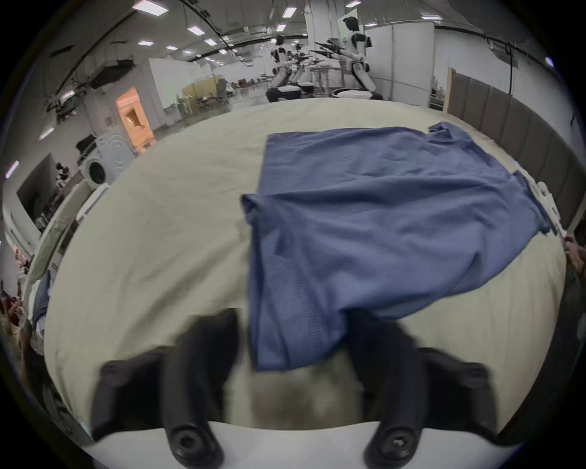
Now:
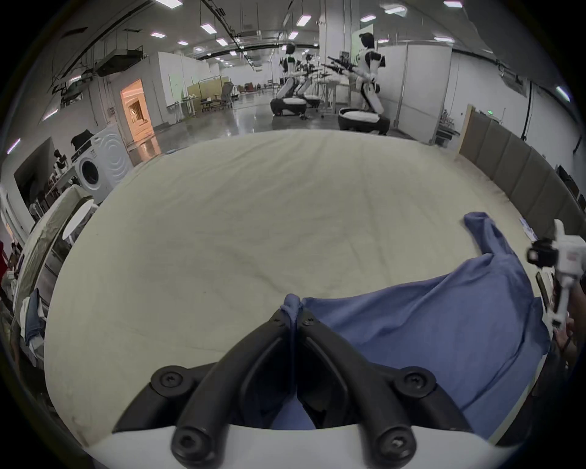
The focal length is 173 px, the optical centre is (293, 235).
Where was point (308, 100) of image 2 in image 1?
[302, 87]
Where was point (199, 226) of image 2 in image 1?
[215, 147]
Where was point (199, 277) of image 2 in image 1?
[216, 164]
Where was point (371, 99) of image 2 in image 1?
[362, 78]
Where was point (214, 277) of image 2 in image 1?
[229, 161]
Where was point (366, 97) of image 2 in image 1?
[357, 76]
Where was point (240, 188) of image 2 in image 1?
[247, 128]
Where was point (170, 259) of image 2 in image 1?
[191, 166]
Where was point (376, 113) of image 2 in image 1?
[368, 90]
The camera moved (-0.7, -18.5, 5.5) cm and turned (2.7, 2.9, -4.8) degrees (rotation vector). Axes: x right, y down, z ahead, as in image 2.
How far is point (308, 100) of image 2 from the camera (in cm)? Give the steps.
In image 1: (302, 87)
Lens distortion: too large to triangulate
Depth ≈ 358.2 cm
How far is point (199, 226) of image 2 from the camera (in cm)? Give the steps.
In image 1: (215, 147)
Lens distortion: too large to triangulate
Depth ≈ 28.7 cm
